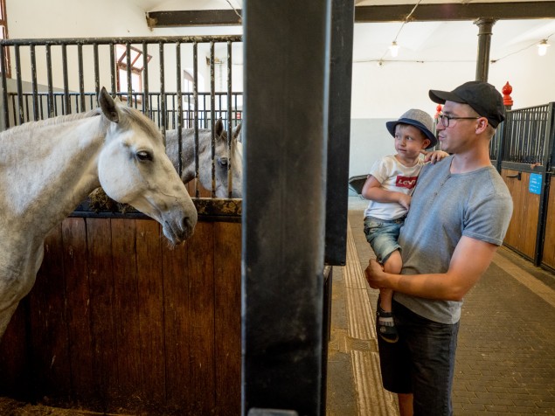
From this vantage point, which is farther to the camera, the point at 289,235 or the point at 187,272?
the point at 187,272

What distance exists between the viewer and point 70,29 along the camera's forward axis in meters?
6.53

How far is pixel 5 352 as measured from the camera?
2402mm

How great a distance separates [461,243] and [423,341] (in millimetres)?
423

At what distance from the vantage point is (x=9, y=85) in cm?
498

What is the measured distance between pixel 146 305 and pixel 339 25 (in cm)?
200

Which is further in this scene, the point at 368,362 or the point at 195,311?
the point at 368,362

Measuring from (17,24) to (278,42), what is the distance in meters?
6.19

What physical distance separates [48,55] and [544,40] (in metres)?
12.9

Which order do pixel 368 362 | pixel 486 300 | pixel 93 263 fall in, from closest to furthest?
pixel 93 263, pixel 368 362, pixel 486 300

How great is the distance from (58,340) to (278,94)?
242cm

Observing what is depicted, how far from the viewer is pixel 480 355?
290cm

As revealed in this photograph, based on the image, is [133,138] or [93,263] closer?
[133,138]

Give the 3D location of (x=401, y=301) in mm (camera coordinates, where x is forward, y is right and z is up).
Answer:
(1553, 492, -373)

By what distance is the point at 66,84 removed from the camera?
83.6 inches

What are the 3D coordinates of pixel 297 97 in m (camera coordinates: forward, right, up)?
(0.54, 0.03, 0.15)

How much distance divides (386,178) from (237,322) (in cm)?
112

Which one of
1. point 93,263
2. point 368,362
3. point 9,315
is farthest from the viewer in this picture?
point 368,362

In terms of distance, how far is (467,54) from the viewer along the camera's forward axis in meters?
12.3

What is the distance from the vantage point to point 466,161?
1.42m

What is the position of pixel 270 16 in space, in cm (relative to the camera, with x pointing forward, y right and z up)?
(53, -1, 26)

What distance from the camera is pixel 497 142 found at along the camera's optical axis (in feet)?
21.1

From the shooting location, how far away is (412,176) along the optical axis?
181 centimetres
